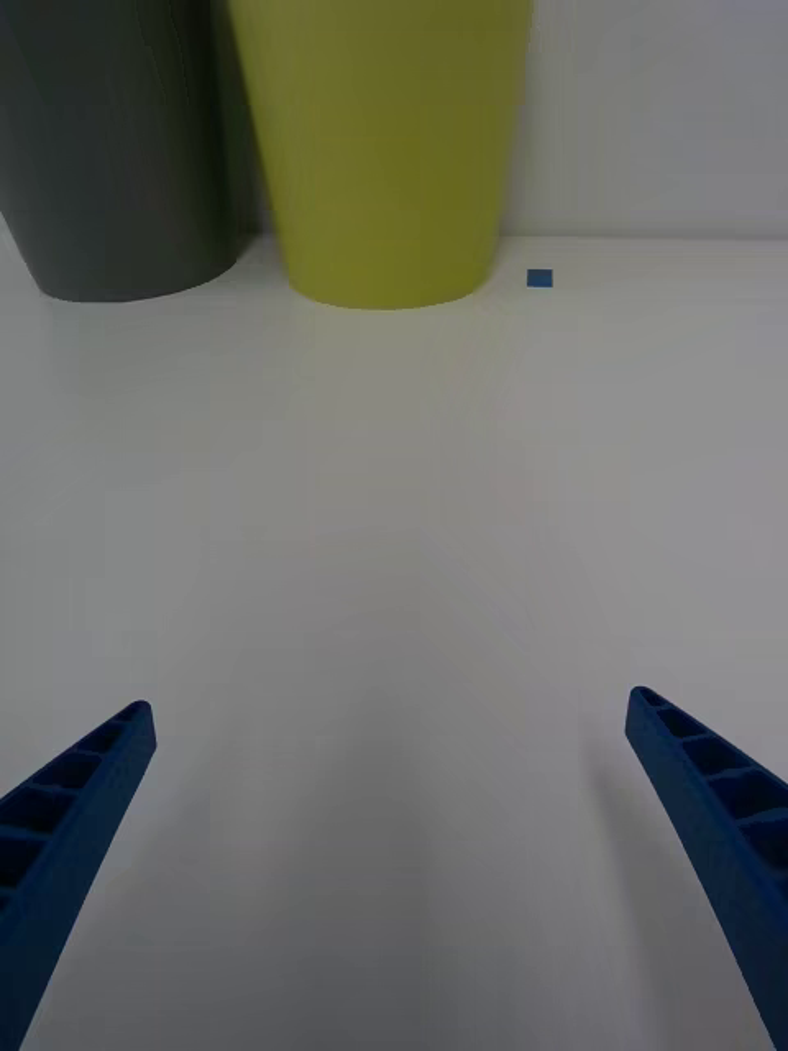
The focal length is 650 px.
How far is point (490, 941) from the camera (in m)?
0.147
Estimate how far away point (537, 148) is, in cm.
51.3
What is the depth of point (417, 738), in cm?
18.9
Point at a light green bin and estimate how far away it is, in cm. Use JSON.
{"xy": [386, 150], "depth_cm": 37.2}
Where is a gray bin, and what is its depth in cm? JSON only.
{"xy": [115, 150], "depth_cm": 40.4}
